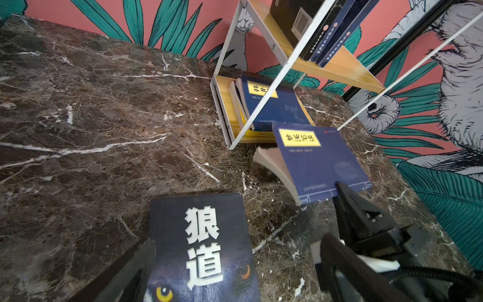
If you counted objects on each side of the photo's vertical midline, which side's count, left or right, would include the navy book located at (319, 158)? right
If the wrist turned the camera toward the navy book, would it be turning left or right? right
